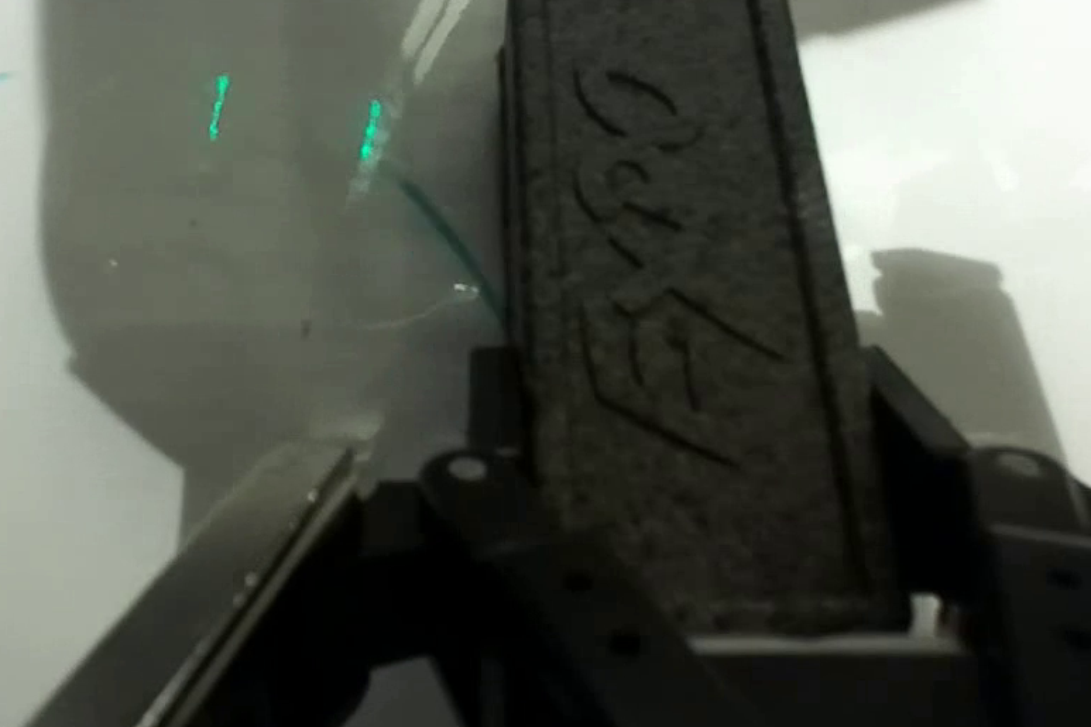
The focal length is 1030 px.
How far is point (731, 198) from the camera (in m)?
0.158
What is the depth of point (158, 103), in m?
0.206
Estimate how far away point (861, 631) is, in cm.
13.0
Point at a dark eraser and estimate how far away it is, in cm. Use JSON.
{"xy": [682, 319], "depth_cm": 14.9}
